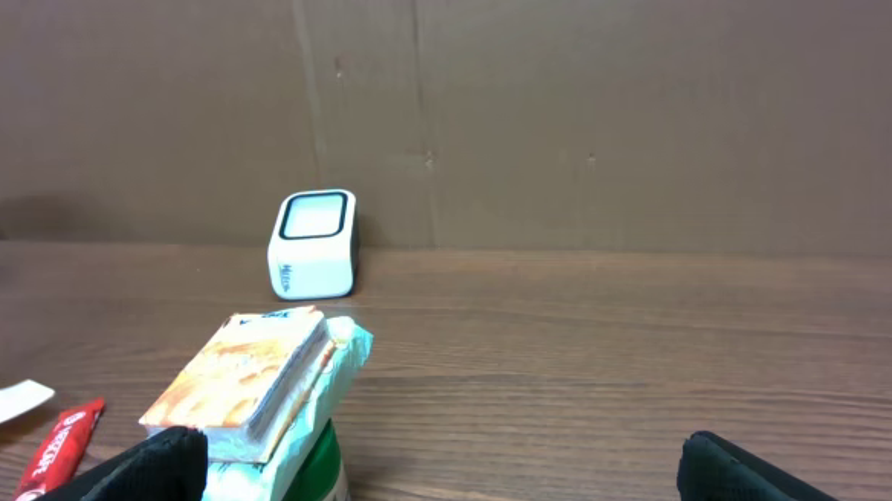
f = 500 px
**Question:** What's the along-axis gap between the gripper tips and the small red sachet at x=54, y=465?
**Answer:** 17.4 centimeters

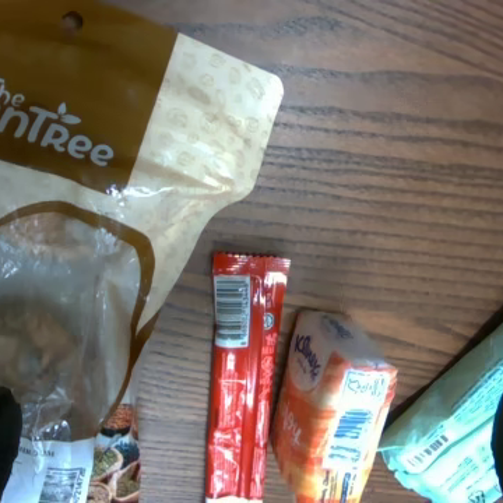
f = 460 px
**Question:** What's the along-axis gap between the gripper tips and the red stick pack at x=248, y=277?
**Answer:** 10.1 centimeters

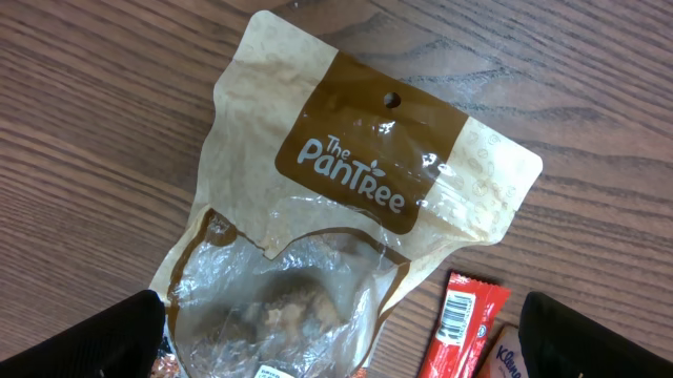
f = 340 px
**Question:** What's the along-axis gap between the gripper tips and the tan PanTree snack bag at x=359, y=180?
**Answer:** 7.0 centimeters

